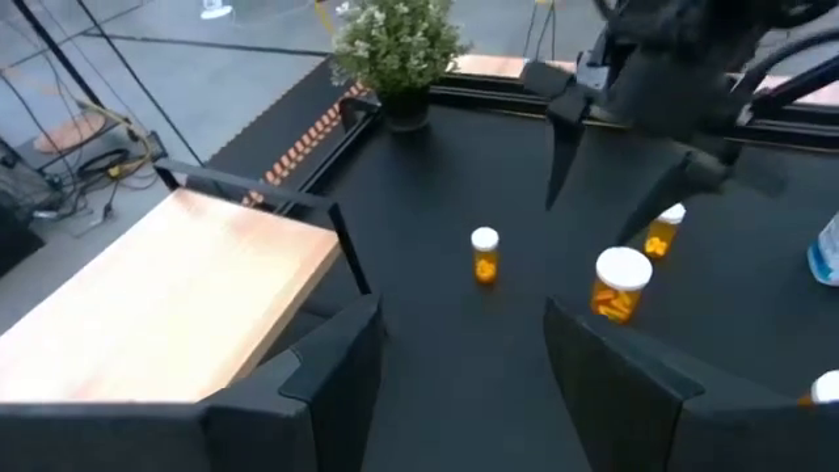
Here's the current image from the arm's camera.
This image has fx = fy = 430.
Ignoring sideways offset, the large orange bottle near (620, 283) is ahead of the fingertips along the tool axis by 233 millimetres.
Ignoring sideways offset, the small orange bottle near (484, 256) is ahead of the fingertips along the tool axis by 307 millimetres.
Aligning the TCP with the large orange bottle near (620, 283) requires a shift to the right.
In this image, the small orange bottle near (484, 256) sits on the gripper's right.
